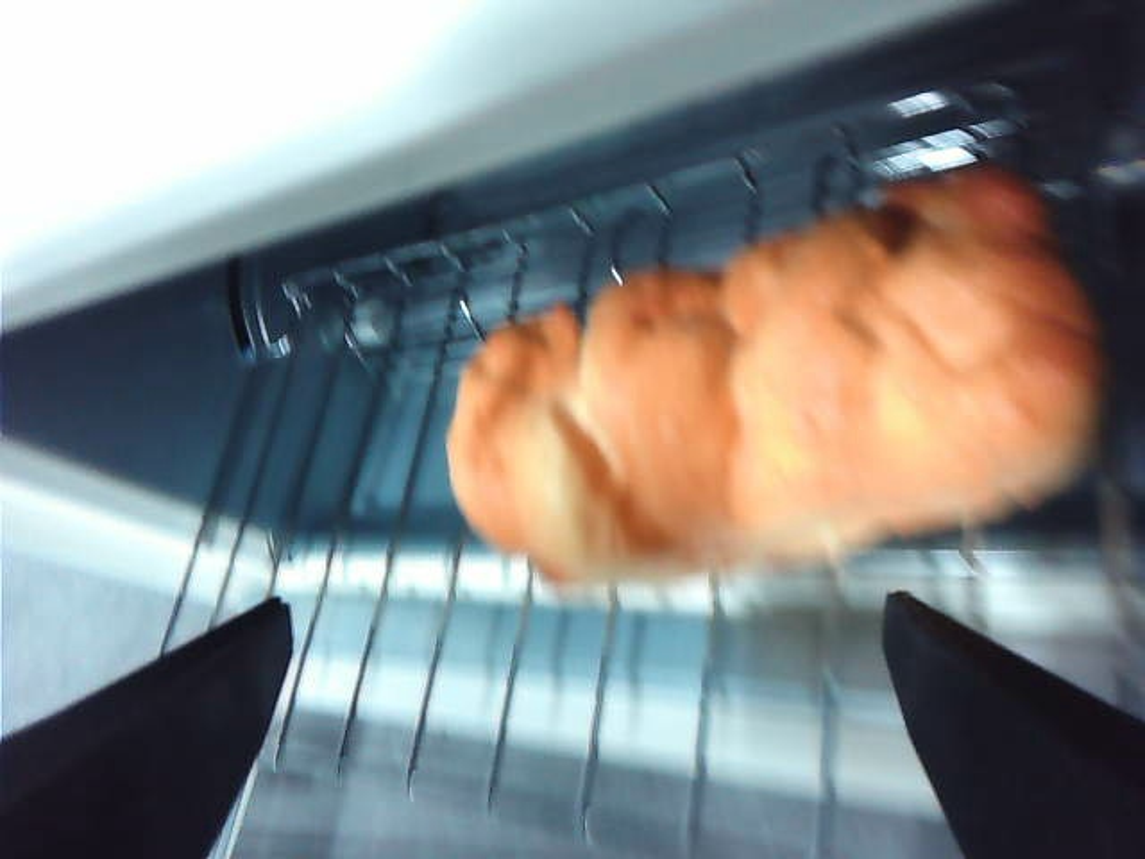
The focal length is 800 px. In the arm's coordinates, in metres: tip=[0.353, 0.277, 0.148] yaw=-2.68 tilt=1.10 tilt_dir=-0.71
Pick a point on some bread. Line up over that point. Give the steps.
Bread: pixel (884, 374)
Spot straight below the gripper: (870, 756)
Error right in the picture ~ 0.050 m
Error up in the picture ~ 0.021 m
Picture right, in the arm's axes = (cos(yaw), sin(yaw)) = (cos(-2.68), sin(-2.68)) = (-0.895, -0.445)
Picture up, in the arm's axes = (-sin(yaw), cos(yaw)) = (0.445, -0.895)
Move = error right * picture right + error up * picture up = 0.050 * (-0.895, -0.445) + 0.021 * (0.445, -0.895) = (-0.035, -0.041) m
New position = tip + move = (0.353, 0.277) + (-0.035, -0.041) = (0.318, 0.236) m
Distance to move = sqrt((-0.035)**2 + (-0.041)**2) = 0.054 m
Already lined up (within 0.02 m)? 0.054 >= 0.02, so no
